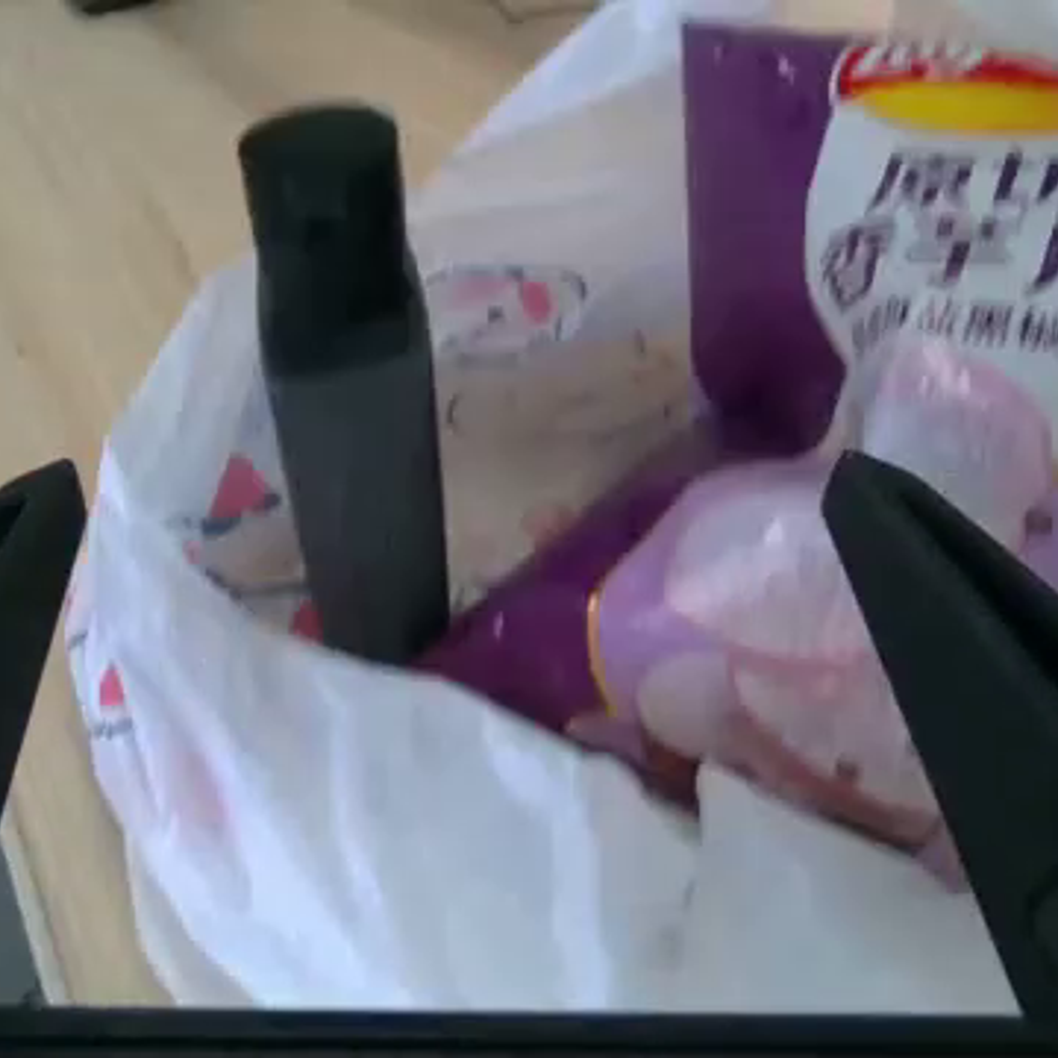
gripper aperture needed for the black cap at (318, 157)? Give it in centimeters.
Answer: Looks like 2.7 cm.
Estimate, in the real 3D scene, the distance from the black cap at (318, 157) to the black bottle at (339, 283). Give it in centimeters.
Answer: approx 2.2 cm
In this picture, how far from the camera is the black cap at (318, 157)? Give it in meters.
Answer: That's 0.162 m.
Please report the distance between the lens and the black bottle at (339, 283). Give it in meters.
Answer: Looks like 0.172 m.
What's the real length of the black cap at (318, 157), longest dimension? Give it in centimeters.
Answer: I'd say 4.5 cm.
